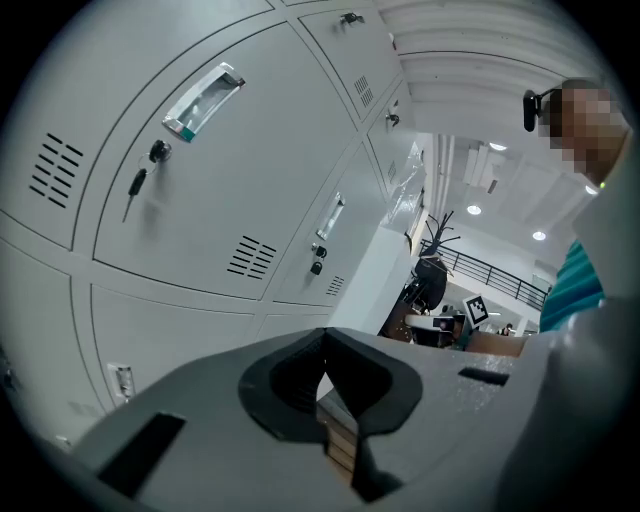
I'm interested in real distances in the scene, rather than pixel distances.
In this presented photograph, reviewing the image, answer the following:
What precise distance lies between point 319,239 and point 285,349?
26.8cm

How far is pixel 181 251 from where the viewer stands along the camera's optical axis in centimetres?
14.6

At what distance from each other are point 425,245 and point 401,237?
6.46m

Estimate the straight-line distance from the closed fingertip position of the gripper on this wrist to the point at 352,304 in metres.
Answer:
0.42

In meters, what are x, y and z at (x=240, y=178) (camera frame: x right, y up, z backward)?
(-0.106, 0.097, -0.171)

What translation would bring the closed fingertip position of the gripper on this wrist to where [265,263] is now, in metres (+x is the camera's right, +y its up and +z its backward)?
(-0.104, 0.035, -0.138)

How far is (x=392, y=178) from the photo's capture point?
495 mm

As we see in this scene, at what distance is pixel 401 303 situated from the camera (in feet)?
3.44

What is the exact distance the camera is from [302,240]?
291 millimetres

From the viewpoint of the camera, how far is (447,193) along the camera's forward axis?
4.03 meters

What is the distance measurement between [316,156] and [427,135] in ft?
14.24

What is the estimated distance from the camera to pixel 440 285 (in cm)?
104.6

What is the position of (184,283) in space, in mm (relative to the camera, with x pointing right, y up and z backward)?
(-185, -42, -159)

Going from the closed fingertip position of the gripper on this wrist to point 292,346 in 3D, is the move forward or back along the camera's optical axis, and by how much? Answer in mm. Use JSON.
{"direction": "back", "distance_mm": 32}

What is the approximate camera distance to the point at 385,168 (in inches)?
17.08

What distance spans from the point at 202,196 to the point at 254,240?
3.78 inches

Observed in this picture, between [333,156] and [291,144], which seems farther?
[333,156]

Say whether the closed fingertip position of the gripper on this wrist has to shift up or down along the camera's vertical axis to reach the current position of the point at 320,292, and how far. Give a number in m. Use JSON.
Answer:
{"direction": "down", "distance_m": 0.057}

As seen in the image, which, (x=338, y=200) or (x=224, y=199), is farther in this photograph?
(x=338, y=200)

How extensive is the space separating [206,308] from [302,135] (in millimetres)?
313

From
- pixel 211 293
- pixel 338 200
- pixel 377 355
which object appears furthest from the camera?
pixel 338 200

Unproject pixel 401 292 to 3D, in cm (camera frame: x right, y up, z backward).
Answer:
(67.8, -33.9, -117.0)

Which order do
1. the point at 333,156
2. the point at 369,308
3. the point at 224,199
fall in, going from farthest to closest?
the point at 369,308 > the point at 333,156 > the point at 224,199

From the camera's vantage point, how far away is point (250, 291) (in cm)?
24.4

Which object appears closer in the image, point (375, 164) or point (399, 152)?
point (375, 164)

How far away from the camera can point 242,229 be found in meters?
0.20

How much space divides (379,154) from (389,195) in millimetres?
182
